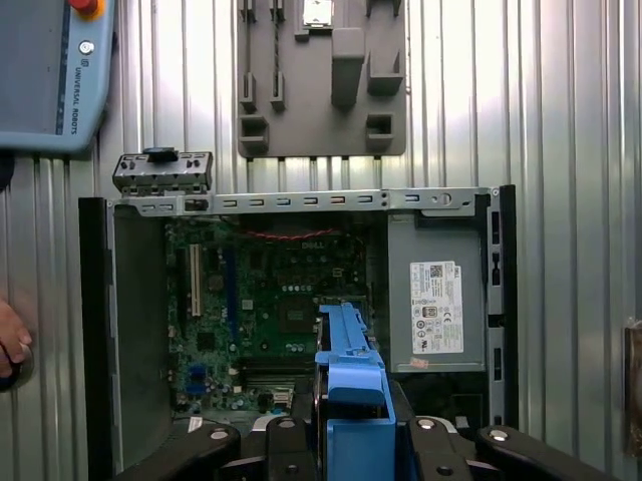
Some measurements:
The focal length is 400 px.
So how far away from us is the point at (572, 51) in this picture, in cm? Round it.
48
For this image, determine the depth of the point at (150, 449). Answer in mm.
411
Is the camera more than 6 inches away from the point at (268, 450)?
No.
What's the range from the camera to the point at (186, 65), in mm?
494
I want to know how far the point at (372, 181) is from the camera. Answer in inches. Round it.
19
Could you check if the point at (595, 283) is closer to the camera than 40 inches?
Yes.
